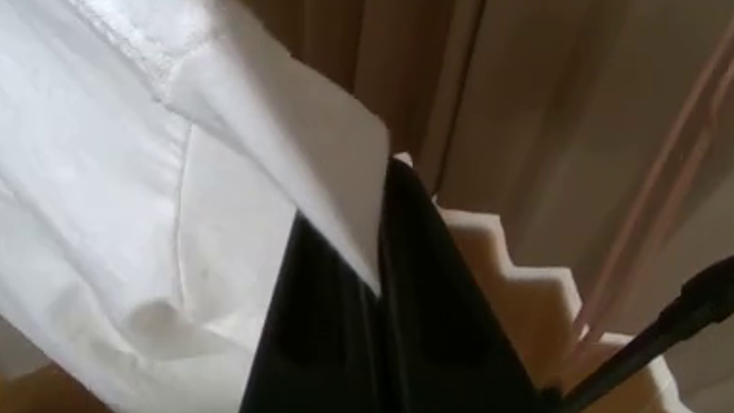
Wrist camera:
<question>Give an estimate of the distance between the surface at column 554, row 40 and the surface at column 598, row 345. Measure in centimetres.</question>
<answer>about 61.2 centimetres</answer>
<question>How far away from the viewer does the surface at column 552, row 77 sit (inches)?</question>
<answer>about 36.3 inches</answer>
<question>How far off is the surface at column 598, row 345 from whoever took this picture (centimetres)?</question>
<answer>about 119.2 centimetres</answer>
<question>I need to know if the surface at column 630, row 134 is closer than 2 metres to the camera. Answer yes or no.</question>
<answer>yes</answer>
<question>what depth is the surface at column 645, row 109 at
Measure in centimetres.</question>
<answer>about 84.2 centimetres</answer>
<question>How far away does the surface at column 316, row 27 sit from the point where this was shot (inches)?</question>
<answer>about 49.0 inches</answer>
